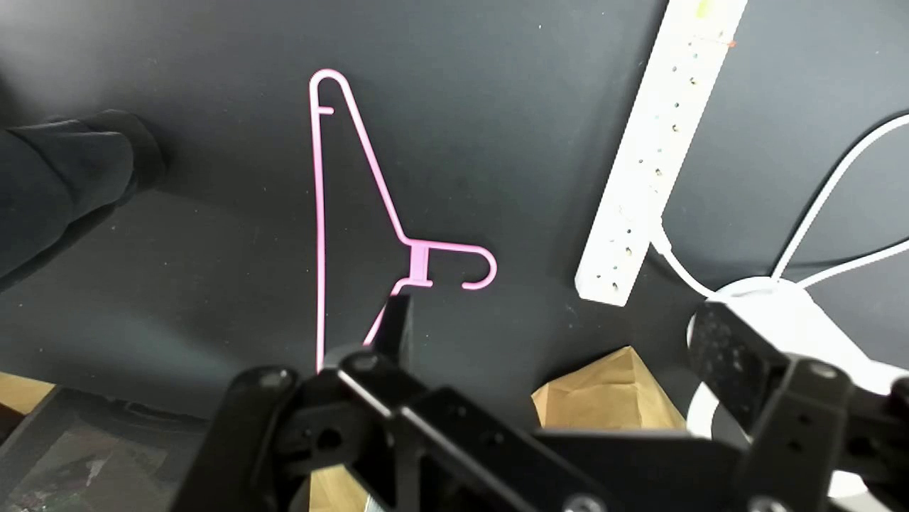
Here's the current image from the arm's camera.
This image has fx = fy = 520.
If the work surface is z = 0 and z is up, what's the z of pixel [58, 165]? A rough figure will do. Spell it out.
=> one hundred ninety-four millimetres
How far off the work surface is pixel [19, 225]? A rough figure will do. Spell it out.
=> two hundred thirty-five millimetres
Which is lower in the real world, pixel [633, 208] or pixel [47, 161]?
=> pixel [633, 208]
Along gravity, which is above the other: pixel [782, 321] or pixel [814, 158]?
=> pixel [782, 321]
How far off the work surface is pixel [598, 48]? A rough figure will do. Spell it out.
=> zero millimetres
